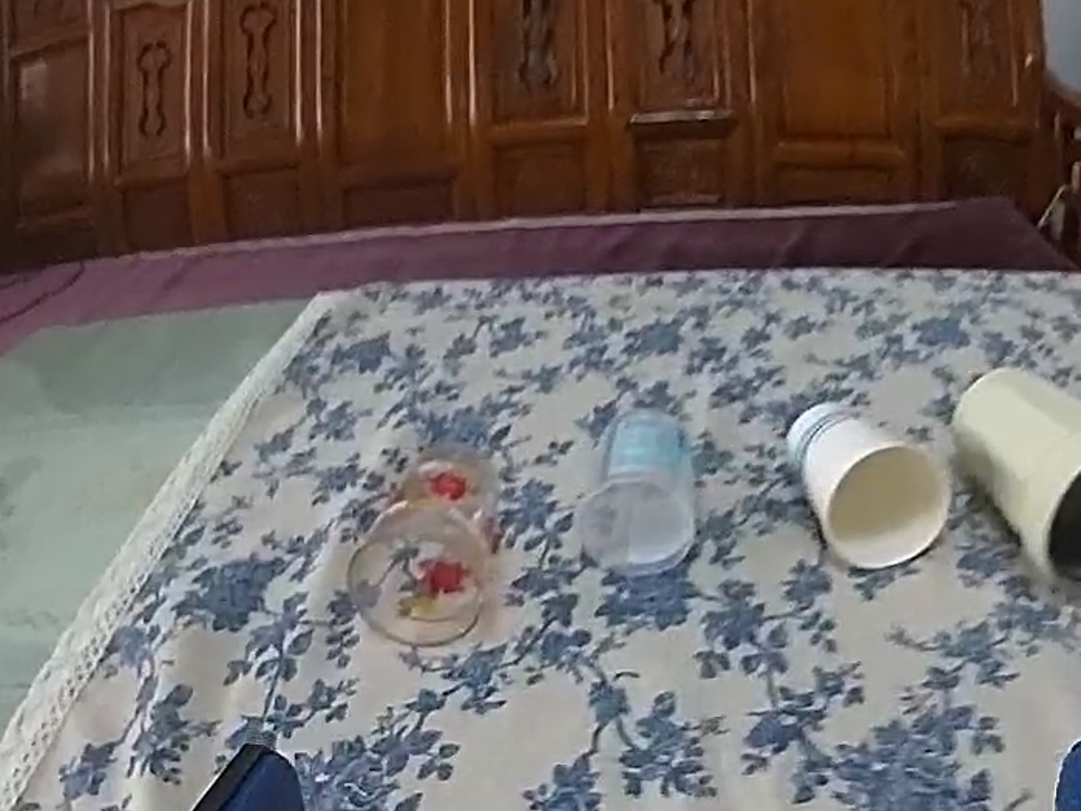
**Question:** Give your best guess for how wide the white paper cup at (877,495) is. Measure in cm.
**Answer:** Around 6.8 centimeters, I'd say.

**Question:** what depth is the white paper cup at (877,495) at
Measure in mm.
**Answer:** Roughly 477 millimeters.

